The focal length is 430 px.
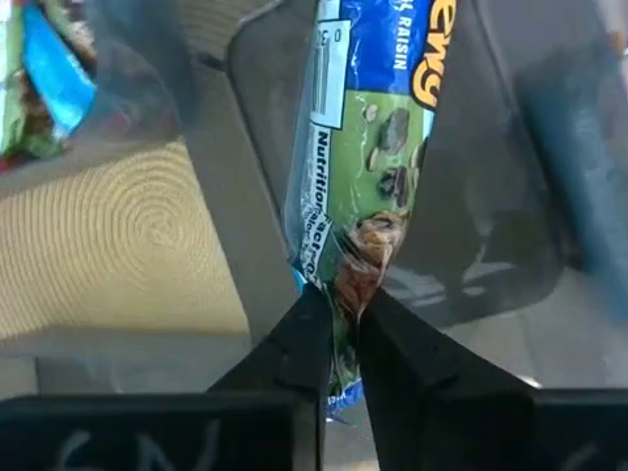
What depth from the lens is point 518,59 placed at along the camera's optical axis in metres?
0.19

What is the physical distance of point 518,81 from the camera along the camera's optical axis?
184mm

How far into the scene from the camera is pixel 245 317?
0.763ft

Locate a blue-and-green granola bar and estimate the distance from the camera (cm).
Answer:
(368, 124), 8.3 cm

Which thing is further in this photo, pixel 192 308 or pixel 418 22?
pixel 192 308

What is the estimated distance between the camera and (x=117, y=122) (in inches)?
8.26

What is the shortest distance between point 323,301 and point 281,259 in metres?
0.13

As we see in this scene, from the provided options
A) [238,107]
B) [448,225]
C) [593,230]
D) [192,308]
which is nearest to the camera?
[593,230]

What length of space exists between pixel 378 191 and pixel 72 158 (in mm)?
195

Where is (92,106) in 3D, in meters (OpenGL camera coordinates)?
(-0.108, 0.063, -0.206)

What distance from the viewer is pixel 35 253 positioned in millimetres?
266

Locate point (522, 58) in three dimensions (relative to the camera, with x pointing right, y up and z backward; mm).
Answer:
(91, 78, -185)

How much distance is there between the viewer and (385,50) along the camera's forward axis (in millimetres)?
78

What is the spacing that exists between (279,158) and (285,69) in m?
0.04

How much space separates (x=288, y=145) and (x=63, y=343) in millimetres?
193

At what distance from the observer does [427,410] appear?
2.42 inches

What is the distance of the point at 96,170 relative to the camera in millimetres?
246

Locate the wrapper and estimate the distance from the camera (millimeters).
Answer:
[346, 280], 91 millimeters

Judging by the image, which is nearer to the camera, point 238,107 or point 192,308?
point 238,107
